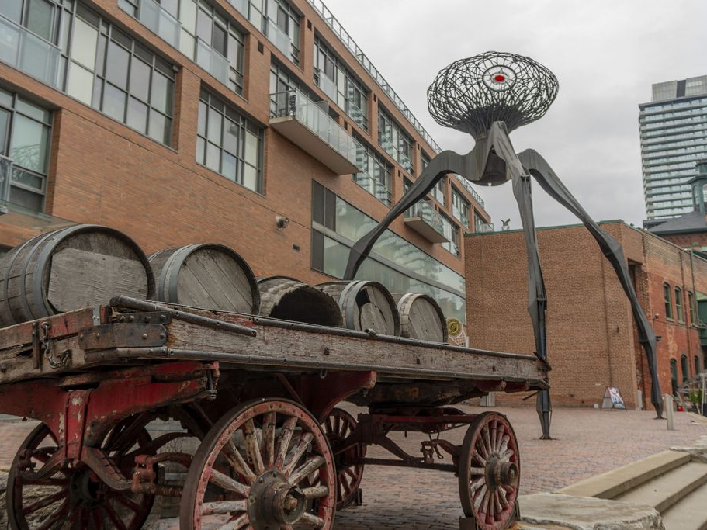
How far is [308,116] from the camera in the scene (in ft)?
69.7

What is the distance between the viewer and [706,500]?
7.70 meters

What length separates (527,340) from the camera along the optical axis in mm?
31279

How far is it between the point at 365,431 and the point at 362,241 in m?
8.90

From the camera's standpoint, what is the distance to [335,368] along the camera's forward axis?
10.3ft

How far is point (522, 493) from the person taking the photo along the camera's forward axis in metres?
6.96

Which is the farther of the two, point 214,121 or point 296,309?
point 214,121

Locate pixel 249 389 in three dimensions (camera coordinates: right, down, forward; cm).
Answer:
(-62, 75, 381)

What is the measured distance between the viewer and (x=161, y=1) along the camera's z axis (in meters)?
16.8

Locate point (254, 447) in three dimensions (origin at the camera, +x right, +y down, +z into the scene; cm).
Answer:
(-44, 82, 285)

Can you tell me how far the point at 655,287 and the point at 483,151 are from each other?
2142 cm

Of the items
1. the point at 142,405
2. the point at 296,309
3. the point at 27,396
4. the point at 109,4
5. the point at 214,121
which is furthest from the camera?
the point at 214,121

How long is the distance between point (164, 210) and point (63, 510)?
41.0ft

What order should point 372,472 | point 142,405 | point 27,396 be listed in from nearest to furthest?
point 142,405
point 27,396
point 372,472

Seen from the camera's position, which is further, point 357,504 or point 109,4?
point 109,4

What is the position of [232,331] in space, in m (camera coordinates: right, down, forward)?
(-0.50, 0.27, 2.60)

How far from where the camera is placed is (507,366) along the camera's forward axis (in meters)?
5.03

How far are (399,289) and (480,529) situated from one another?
2549 cm

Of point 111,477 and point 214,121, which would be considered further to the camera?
point 214,121

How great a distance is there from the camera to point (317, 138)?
2141cm

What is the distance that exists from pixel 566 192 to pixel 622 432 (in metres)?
6.07

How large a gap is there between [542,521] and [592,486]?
1.95 m

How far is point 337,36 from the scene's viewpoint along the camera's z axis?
26681mm
